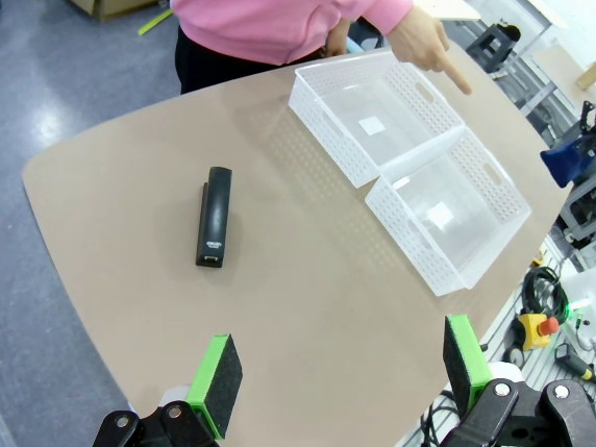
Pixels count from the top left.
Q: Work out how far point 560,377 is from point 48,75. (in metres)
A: Approximately 2.398 metres.
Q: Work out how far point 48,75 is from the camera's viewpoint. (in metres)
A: Approximately 1.536 metres.
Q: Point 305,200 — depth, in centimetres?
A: Approximately 55.3 centimetres.
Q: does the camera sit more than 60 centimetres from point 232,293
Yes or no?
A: No.
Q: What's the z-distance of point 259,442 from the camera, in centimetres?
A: Approximately 37.8 centimetres.
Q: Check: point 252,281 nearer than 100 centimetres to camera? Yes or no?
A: Yes.
